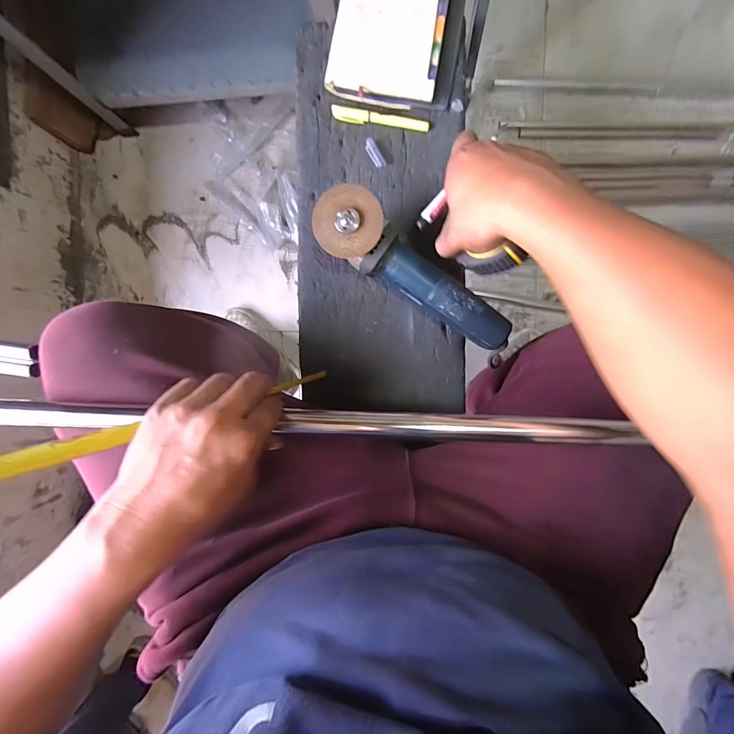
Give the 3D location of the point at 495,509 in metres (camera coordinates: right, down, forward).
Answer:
(0.130, 0.144, 0.370)

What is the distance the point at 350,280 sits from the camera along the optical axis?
0.561 metres

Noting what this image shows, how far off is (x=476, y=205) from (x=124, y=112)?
1043 mm

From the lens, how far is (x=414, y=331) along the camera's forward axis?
0.555 m

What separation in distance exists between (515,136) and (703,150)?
432 mm

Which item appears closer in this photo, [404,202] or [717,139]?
[404,202]

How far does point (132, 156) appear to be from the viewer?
96.9cm

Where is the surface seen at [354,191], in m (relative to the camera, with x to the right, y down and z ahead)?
(-0.015, -0.216, 0.464)

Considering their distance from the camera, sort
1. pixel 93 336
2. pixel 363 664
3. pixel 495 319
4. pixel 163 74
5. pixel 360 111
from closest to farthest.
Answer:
pixel 363 664, pixel 93 336, pixel 495 319, pixel 360 111, pixel 163 74

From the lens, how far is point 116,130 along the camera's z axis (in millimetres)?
942

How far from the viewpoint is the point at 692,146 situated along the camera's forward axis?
0.876 metres

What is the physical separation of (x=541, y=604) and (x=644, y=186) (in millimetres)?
945

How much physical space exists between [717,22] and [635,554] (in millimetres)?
1230

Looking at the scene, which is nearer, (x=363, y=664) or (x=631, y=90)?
(x=363, y=664)

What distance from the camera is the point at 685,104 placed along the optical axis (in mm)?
859

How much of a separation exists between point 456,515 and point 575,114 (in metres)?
0.996

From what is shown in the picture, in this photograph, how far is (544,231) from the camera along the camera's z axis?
0.263 metres

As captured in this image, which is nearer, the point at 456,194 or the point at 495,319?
the point at 456,194

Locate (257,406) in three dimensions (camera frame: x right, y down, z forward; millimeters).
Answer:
(-88, 32, 297)

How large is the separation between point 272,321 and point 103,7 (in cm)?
67.7

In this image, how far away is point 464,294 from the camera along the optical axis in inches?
19.24

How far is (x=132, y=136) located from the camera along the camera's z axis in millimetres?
964

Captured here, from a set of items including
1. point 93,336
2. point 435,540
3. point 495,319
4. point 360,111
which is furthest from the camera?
point 360,111
